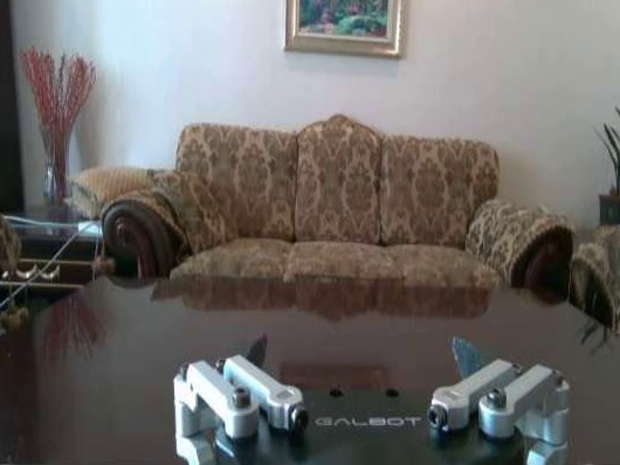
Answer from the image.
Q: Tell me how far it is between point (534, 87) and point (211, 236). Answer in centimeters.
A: 230.6
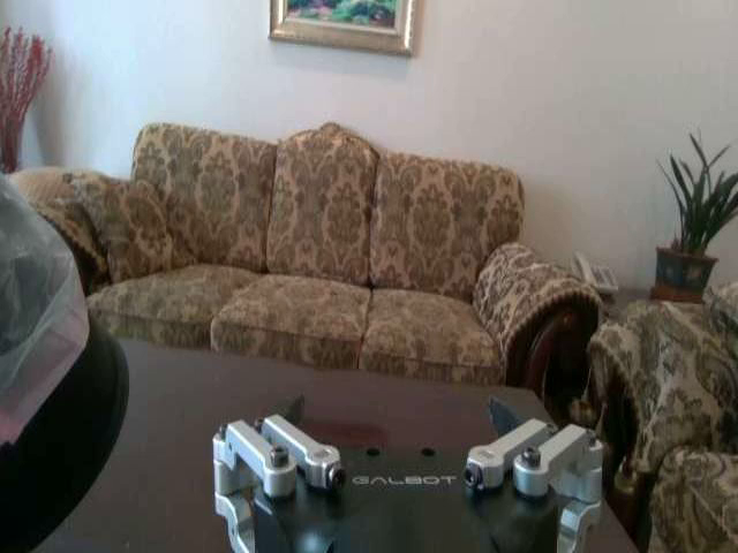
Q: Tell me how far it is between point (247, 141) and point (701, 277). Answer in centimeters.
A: 239.6
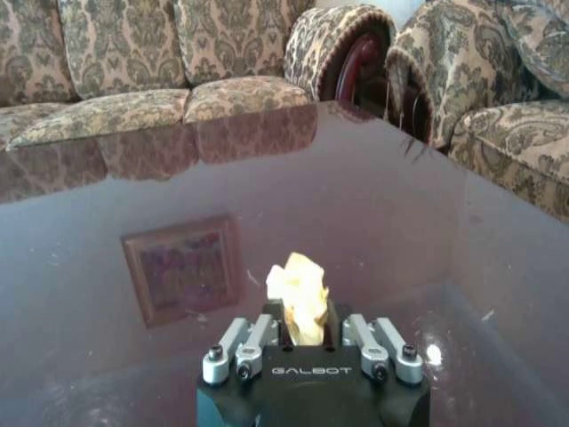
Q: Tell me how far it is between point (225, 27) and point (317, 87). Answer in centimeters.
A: 68.1
